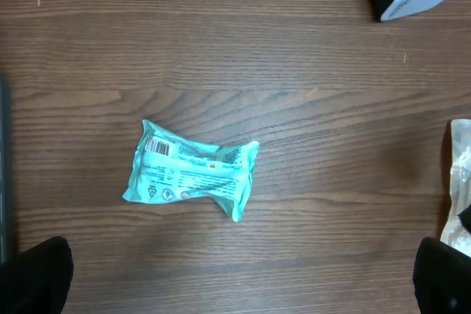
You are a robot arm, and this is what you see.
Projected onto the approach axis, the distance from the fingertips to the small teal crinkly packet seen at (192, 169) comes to 210mm.
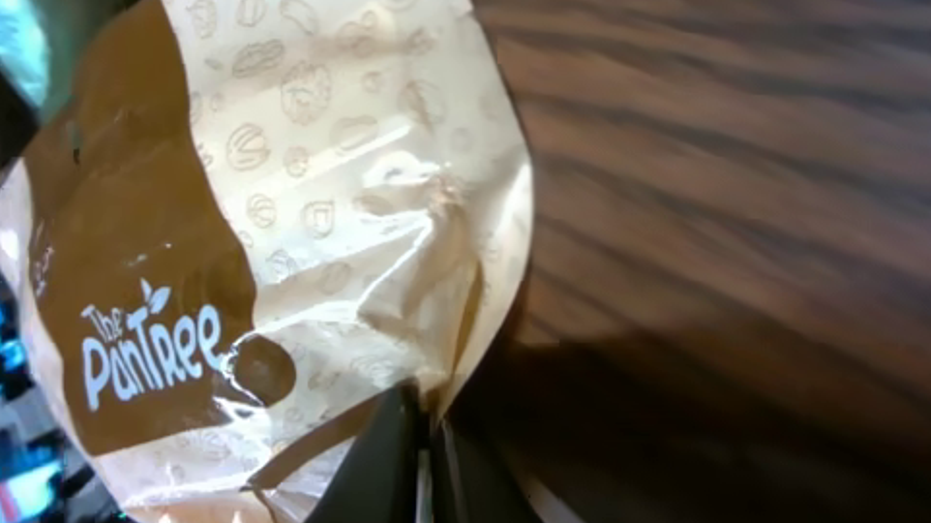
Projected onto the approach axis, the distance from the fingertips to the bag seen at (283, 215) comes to 13mm.
